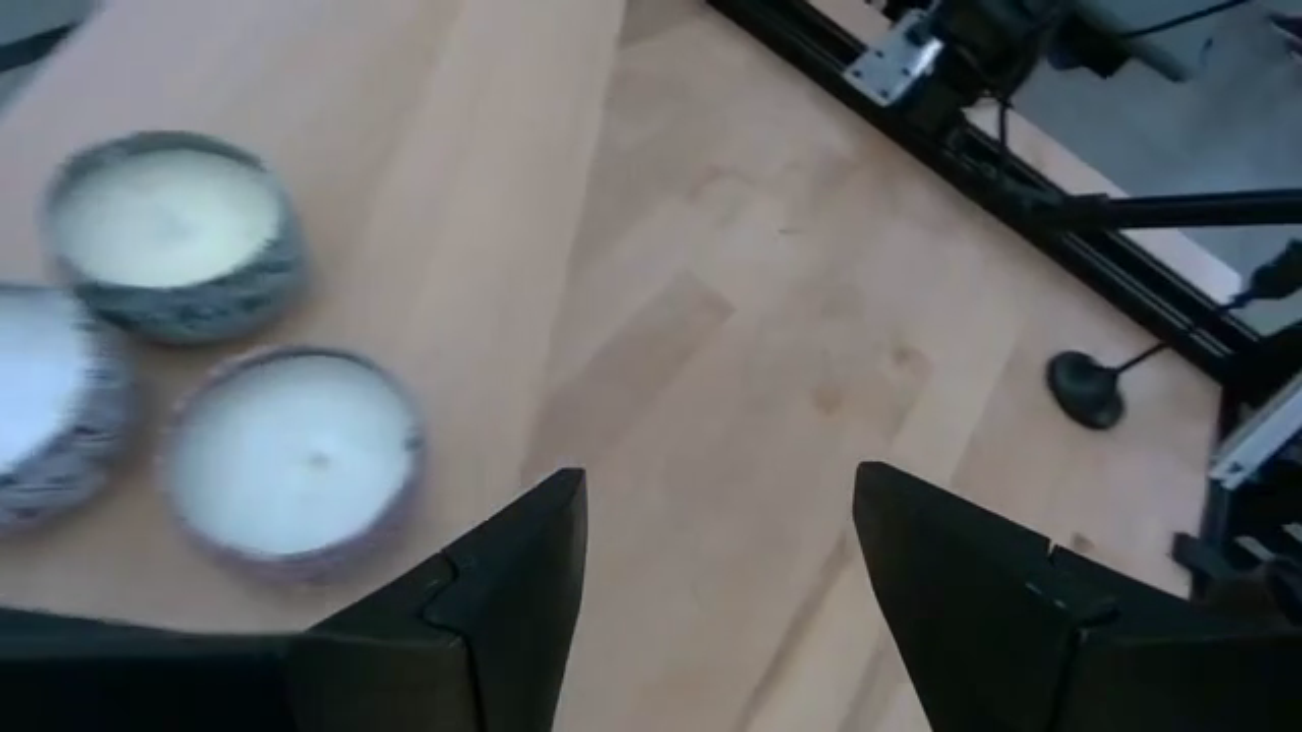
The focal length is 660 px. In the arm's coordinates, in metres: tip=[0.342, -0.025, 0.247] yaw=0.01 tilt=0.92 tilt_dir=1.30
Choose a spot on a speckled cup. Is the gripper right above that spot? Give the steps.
Speckled cup: at (210, 312)
Spot straight below the gripper: (498, 662)
Error right in the image ≈ -0.112 m
Error up in the image ≈ 0.067 m
Image right, in the arm's axes = (cos(yaw), sin(yaw)) = (cos(0.01), sin(0.01)) = (1.000, 0.010)
Image up, in the arm's axes = (-sin(yaw), cos(yaw)) = (-0.010, 1.000)
Move = error right · image right + error up · image up = -0.112 · (1.000, 0.010) + 0.067 · (-0.010, 1.000) = (-0.113, 0.066) m
New position = tip + move = (0.342, -0.025) + (-0.113, 0.066) = (0.229, 0.041) m
Distance to move = √((-0.113)² + 0.066²) = 0.131 m
Lined up (within 0.02 m)? 0.131 ≥ 0.02, so no
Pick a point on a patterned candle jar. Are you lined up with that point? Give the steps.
Patterned candle jar: at (173, 240)
Spot straight below the gripper: (498, 662)
Error right in the image ≈ -0.126 m
Error up in the image ≈ 0.085 m
Image right, in the arm's axes = (cos(yaw), sin(yaw)) = (cos(0.01), sin(0.01)) = (1.000, 0.010)
Image up, in the arm's axes = (-sin(yaw), cos(yaw)) = (-0.010, 1.000)
Move = error right · image right + error up · image up = -0.126 · (1.000, 0.010) + 0.085 · (-0.010, 1.000) = (-0.127, 0.084) m
New position = tip + move = (0.342, -0.025) + (-0.127, 0.084) = (0.215, 0.059) m
Distance to move = √((-0.127)² + 0.084²) = 0.152 m
Lined up (within 0.02 m)? 0.152 ≥ 0.02, so no
